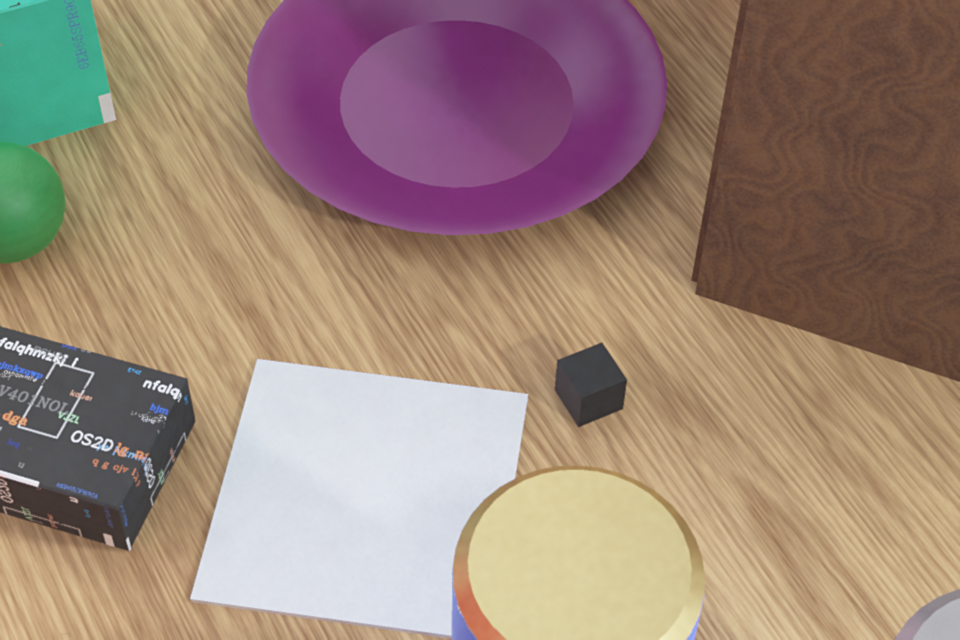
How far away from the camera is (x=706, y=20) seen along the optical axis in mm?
760

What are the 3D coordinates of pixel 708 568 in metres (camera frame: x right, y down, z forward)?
(0.077, 0.084, 0.595)

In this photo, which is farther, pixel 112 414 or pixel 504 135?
pixel 504 135

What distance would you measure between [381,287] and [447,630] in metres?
0.148

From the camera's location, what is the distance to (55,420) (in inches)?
23.36

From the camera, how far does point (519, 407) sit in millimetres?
631

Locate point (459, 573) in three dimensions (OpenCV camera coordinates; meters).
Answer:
(-0.005, 0.066, 0.456)

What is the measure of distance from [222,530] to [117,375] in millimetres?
65

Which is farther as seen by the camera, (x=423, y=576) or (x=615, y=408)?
(x=615, y=408)

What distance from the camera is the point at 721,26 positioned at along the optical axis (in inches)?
29.84

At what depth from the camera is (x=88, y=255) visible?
67.4 cm

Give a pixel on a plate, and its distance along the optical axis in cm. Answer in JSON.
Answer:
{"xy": [457, 106], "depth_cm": 72.0}

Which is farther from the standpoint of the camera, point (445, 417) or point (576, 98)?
point (576, 98)

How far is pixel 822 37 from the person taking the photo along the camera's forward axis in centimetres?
54.9

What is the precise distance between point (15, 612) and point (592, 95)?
0.308m

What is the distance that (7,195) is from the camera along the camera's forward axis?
2.092 ft

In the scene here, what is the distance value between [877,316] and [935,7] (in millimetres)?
145

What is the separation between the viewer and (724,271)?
65.0cm
